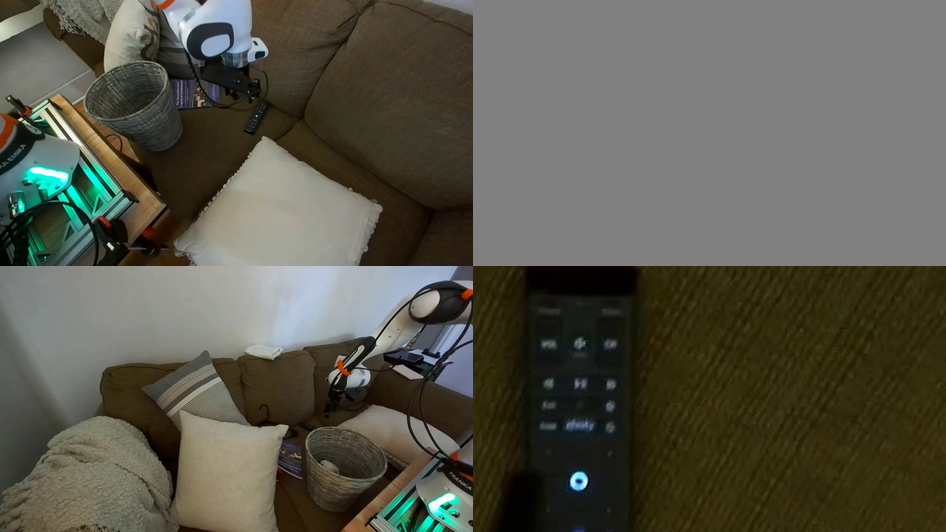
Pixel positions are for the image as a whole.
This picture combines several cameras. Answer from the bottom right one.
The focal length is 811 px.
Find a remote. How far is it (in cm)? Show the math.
Position in the image: (580, 447)
Endpoints: (526, 443), (631, 445)
Size in the image = sqrt((631 - 526)^2 + (445 - 443)^2) = 105 px
True size ≈ 4.5 cm
Depth = focal length * true size / size in the image = 811 * 4.5 / 105 = 34.8 cm
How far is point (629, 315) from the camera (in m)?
0.326
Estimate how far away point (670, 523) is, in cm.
36.6
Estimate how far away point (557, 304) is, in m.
0.326
